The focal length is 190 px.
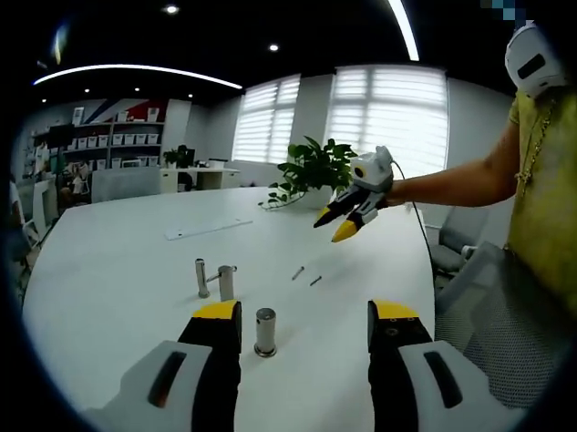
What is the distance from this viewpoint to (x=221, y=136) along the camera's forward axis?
440.6cm

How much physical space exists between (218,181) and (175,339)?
3.31 meters

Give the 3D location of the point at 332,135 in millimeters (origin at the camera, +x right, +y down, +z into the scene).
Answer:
(628, -1187, 2603)

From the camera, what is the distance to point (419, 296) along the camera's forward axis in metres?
0.30

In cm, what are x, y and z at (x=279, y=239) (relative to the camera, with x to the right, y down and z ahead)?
(-2.5, 6.4, 53.2)

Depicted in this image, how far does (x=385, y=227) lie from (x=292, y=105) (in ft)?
10.02

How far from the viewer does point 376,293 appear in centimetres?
31.7

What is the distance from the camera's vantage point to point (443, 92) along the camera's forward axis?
1.45 metres

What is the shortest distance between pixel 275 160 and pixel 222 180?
1005 millimetres

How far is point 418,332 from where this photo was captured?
6.0cm

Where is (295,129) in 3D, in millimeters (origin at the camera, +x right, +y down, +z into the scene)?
(106, -1429, 2976)

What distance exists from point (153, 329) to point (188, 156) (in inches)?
146.12

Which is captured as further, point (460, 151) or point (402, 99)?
point (402, 99)

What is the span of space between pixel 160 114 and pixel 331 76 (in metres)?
4.19

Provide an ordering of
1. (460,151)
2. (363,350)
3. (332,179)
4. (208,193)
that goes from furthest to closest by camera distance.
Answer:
1. (460,151)
2. (208,193)
3. (332,179)
4. (363,350)

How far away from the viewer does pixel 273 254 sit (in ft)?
1.43

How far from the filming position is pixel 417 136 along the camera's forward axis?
1829mm

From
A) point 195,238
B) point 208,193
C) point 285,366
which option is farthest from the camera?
point 208,193

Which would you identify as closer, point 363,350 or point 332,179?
point 363,350

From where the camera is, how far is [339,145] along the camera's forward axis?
2.775 feet

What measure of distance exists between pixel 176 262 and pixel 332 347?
0.32 meters

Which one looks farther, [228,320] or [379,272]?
[379,272]

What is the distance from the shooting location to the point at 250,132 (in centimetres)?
377.0
